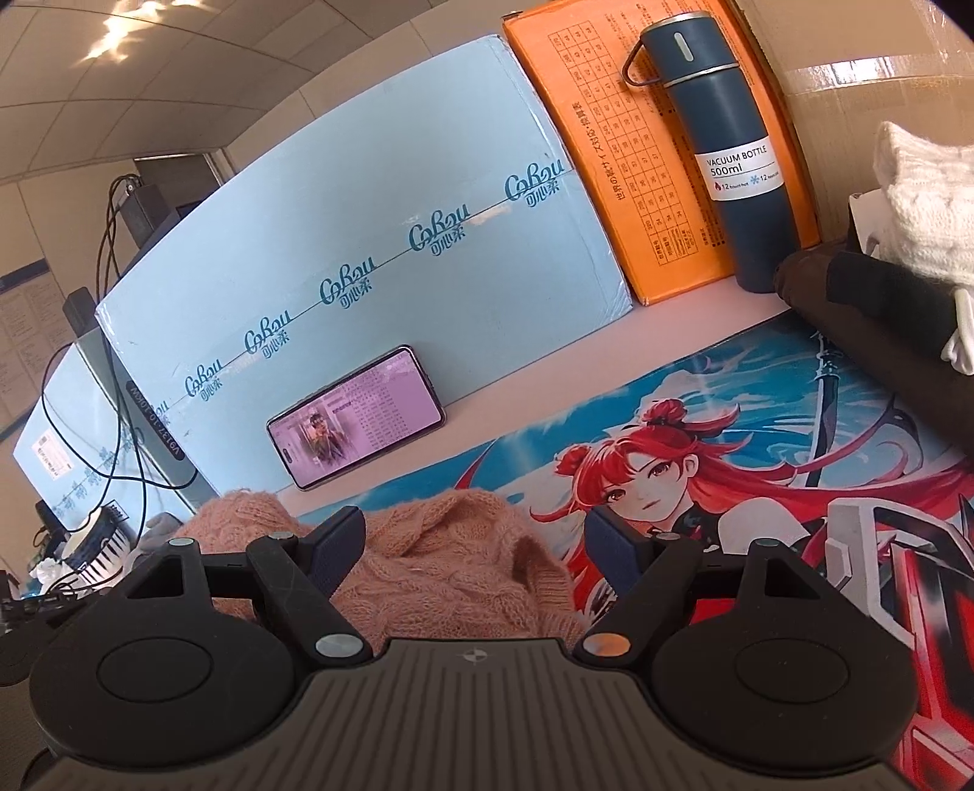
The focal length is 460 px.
- Estimate, in the real 3D scene, the distance from the anime-printed desk mat at [700, 426] to the light blue cardboard box at [378, 244]. Measure in inches.
- Roughly 10.8 inches in a straight line.
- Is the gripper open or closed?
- The gripper is open, with a wide gap between its two fingers.
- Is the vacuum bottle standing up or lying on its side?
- Standing upright
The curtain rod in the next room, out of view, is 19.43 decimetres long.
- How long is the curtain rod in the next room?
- The curtain rod is 19.43 decimetres long.
- Let's figure out how wide the lit pink screen at [360, 426] is. Measure in inches.
- Roughly 2.7 inches.
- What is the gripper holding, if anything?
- It doesn't appear to be holding anything.
